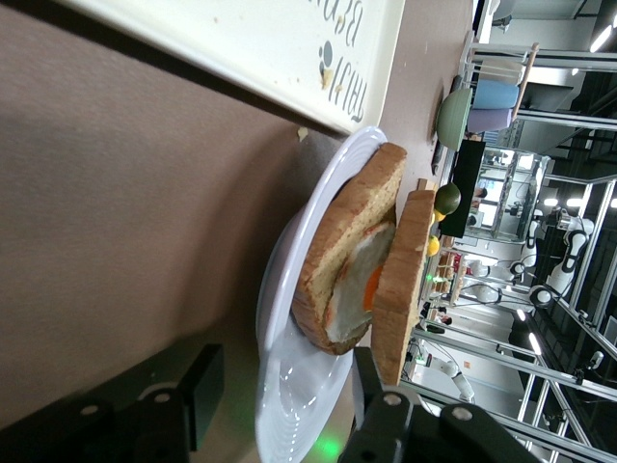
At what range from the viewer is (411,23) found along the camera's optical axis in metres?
0.394

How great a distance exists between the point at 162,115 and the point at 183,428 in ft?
0.295

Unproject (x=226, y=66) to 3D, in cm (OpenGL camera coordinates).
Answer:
(-3.1, 6.2, -13.5)

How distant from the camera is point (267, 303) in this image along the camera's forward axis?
0.175m

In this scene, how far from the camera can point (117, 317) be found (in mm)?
117

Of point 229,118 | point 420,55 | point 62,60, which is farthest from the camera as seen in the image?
point 420,55

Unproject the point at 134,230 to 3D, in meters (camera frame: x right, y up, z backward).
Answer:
(-0.055, 0.002, -0.116)

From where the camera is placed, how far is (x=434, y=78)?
2.095 ft

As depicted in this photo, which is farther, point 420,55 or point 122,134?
point 420,55

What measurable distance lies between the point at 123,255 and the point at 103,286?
11 mm

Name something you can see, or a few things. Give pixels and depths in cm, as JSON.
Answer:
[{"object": "fried egg", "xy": [354, 280], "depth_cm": 24.3}]

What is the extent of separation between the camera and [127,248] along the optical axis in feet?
0.377

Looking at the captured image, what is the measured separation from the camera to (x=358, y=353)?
0.148m

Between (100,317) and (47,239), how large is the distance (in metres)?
0.031

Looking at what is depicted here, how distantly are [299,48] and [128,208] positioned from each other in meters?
0.120

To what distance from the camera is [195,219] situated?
142 mm

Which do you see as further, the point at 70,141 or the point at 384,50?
the point at 384,50

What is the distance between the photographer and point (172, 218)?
13.0 cm
